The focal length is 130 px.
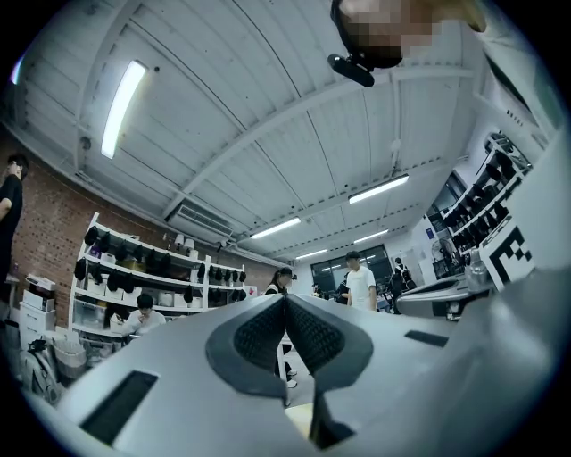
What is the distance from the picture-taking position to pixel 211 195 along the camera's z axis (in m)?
2.295

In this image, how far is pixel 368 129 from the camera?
1468 millimetres

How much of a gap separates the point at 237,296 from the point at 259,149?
2.853 m

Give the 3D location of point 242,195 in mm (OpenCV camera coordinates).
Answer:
(-779, -615, 2428)

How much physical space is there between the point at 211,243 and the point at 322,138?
3293mm

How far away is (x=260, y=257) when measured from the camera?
437.4cm

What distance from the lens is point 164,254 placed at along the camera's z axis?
1.720 meters

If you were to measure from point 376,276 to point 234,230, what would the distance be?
528.7 cm

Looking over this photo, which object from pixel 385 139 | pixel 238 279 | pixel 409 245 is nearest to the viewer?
pixel 385 139

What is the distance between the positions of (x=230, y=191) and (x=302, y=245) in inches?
127.82

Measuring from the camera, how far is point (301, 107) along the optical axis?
1090mm

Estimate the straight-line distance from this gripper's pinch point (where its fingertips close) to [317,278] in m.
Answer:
5.440

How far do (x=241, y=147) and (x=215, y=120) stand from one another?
1.567 feet

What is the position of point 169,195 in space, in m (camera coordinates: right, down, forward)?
(-2.132, -0.627, 2.023)

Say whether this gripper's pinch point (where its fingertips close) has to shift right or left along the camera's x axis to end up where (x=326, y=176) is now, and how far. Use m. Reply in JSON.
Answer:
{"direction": "right", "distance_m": 0.738}

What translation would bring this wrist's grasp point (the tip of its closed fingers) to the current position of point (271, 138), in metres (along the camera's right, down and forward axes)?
(-0.165, -1.226, 1.451)

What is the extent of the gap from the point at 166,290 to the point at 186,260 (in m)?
0.622

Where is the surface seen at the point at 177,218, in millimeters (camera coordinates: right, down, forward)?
(-2006, -198, 2172)

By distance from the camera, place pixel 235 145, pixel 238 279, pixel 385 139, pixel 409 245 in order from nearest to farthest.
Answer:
pixel 235 145, pixel 385 139, pixel 238 279, pixel 409 245

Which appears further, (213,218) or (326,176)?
(213,218)

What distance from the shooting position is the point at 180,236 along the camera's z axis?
81.85 inches

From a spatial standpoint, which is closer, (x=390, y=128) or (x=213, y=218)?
(x=390, y=128)

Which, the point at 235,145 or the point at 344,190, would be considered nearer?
the point at 235,145

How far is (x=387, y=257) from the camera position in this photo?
439.7cm

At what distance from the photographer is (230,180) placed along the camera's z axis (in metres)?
2.080

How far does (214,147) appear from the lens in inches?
60.44

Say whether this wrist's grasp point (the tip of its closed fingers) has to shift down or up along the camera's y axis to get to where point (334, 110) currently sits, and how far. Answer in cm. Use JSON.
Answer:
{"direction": "up", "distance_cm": 148.7}
